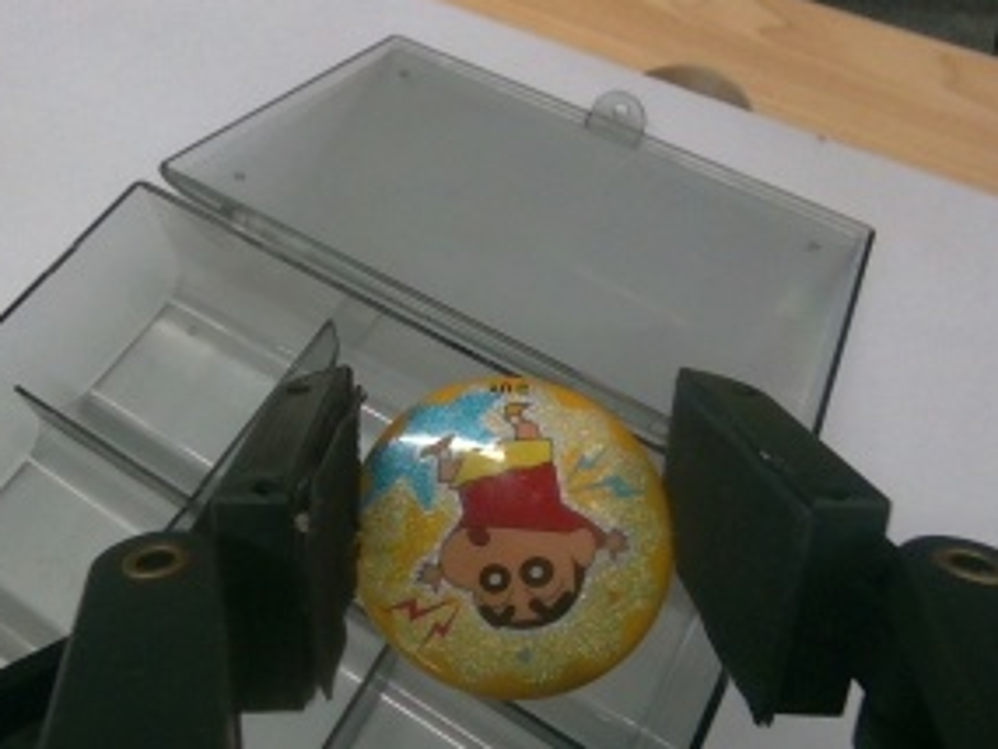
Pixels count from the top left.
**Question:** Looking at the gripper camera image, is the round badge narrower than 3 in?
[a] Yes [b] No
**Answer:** a

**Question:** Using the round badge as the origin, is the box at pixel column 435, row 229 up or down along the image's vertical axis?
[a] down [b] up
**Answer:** b

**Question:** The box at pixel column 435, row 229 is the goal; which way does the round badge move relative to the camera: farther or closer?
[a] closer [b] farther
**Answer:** b

